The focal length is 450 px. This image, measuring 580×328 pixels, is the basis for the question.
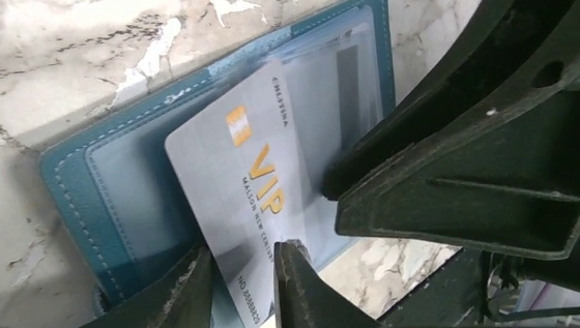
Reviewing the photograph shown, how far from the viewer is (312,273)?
111 millimetres

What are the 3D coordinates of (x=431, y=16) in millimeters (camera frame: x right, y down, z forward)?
(75, -78, 247)

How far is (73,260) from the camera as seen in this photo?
0.123 meters

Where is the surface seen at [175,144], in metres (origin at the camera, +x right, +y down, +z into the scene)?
(-0.033, -0.006, 0.128)

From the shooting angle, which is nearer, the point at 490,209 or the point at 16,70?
the point at 16,70

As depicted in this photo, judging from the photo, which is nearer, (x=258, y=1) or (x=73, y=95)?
(x=73, y=95)

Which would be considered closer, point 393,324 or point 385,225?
point 385,225

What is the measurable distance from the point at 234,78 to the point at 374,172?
58 mm

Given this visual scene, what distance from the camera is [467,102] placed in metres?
0.173

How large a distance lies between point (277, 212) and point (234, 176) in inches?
1.02

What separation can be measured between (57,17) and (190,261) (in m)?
0.070

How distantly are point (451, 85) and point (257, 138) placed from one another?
7.6 centimetres

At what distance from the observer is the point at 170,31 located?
0.134m

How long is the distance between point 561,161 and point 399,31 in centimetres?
10.3

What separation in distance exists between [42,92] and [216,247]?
2.65 inches

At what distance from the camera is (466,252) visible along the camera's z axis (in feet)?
1.172

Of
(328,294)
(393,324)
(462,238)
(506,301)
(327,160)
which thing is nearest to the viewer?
(328,294)

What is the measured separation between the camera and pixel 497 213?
0.545 feet

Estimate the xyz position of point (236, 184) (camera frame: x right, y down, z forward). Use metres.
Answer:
(-0.017, 0.007, 0.145)

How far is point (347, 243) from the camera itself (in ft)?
0.681

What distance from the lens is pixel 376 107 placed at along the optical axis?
0.210 m

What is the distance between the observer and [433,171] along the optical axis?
15.6cm

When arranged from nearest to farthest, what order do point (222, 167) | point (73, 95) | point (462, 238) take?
point (73, 95)
point (222, 167)
point (462, 238)
